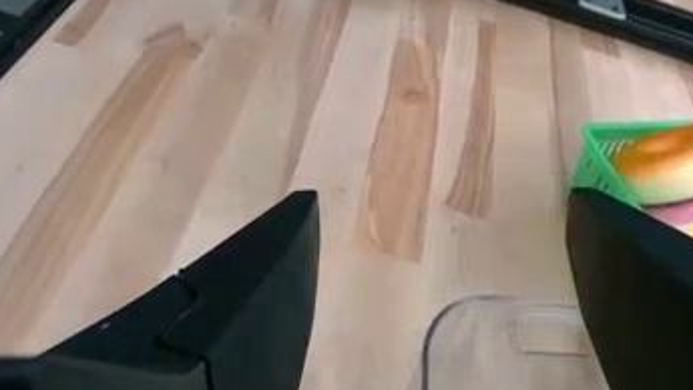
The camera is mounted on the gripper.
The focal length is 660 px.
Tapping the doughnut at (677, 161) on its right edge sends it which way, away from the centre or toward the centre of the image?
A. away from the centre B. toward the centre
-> B
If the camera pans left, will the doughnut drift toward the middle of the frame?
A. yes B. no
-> B
